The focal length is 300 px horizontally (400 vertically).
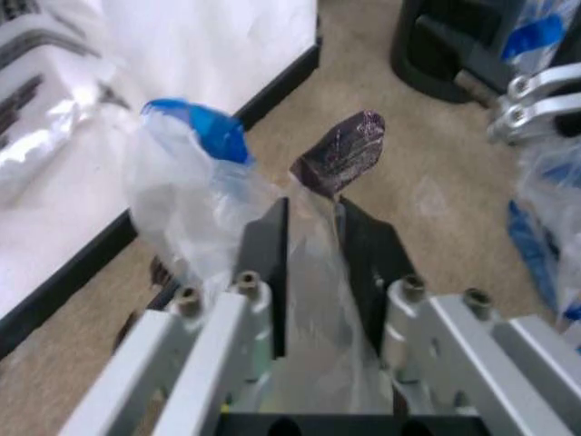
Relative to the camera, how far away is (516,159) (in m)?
0.578

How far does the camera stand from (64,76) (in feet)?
1.072

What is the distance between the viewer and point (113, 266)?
49.7 centimetres

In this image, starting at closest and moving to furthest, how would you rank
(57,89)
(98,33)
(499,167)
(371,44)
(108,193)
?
(98,33)
(57,89)
(108,193)
(499,167)
(371,44)

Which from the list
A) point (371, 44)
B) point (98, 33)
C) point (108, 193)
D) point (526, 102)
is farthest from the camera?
point (371, 44)

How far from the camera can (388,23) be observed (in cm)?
78.4

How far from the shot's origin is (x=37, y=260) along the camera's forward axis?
16.14 inches

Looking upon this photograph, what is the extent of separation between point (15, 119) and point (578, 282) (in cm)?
72.7

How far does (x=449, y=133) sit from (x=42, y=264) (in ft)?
2.467

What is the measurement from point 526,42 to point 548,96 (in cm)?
64.5

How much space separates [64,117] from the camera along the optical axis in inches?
13.66

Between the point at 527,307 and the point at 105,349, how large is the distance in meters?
0.660

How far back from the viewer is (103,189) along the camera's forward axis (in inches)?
17.15

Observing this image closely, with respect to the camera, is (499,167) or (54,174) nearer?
(54,174)

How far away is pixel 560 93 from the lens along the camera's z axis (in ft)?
0.540

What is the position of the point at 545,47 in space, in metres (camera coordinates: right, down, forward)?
(0.545, -0.274, 0.616)

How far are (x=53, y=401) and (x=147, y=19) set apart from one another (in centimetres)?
42.3

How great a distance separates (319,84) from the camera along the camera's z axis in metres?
0.697

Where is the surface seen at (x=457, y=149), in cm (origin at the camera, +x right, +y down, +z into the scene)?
(34.7, -10.9, 59.9)

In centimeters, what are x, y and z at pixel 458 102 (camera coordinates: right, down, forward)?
(37.9, -19.6, 64.6)

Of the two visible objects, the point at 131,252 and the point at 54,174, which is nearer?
the point at 54,174

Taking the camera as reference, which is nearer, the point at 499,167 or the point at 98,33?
the point at 98,33

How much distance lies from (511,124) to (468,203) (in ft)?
1.405
